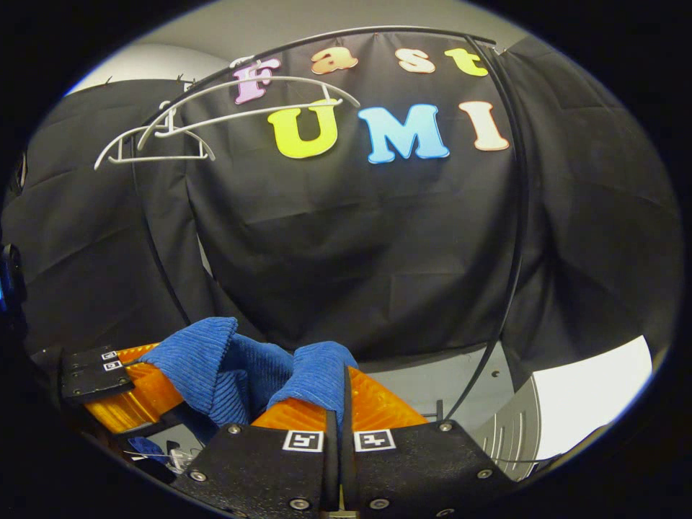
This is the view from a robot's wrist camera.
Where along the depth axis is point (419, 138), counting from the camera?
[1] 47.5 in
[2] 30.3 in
[2]
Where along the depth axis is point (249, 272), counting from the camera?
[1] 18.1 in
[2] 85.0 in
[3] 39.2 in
[3]
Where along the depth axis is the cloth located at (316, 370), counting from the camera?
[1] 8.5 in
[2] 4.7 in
[2]
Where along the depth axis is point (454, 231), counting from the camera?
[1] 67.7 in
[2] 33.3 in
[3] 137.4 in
[2]
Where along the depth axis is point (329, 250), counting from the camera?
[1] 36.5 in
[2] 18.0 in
[1]
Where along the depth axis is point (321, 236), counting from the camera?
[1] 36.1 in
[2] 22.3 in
[1]
